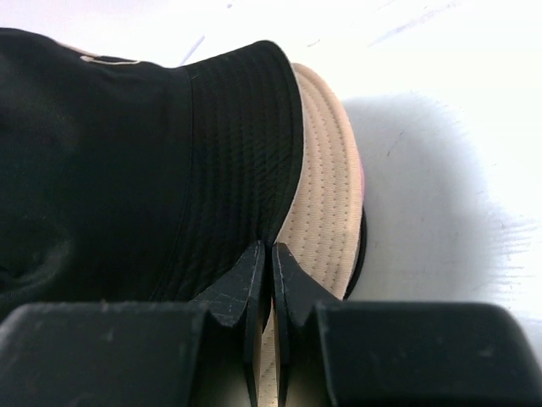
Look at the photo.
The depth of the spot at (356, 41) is 31.4 cm.
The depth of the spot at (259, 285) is 9.8 cm.
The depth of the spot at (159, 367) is 3.1 cm.
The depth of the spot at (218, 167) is 16.0 cm.
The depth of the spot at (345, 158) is 16.3 cm.
